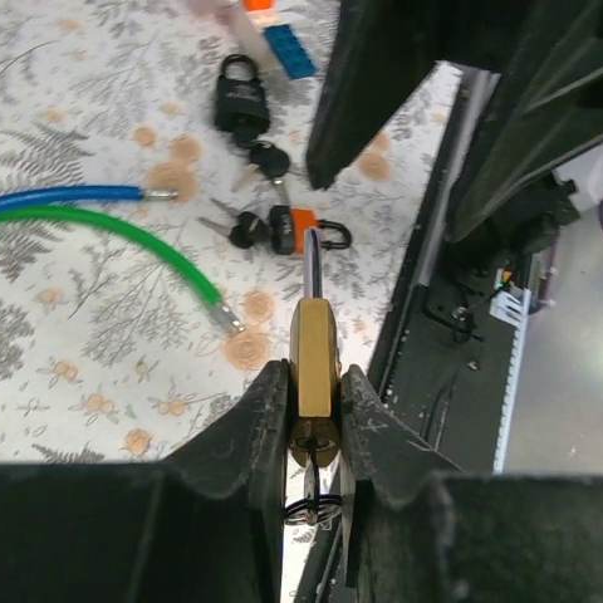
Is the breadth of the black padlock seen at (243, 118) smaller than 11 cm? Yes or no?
yes
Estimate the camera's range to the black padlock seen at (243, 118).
The distance from the camera to the black padlock seen at (243, 118) is 53 cm.
